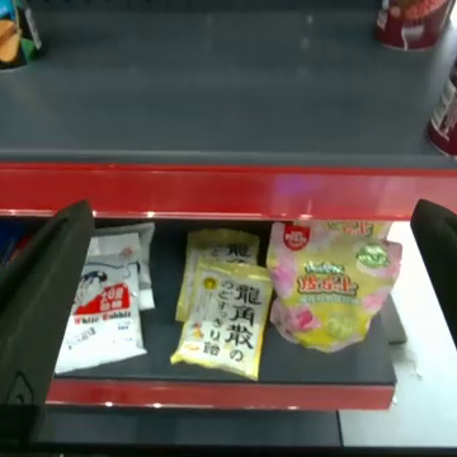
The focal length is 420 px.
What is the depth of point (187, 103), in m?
0.355
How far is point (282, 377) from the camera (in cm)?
61.8
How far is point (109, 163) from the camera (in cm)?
30.2
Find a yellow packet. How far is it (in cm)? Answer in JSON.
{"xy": [224, 328], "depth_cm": 64.3}
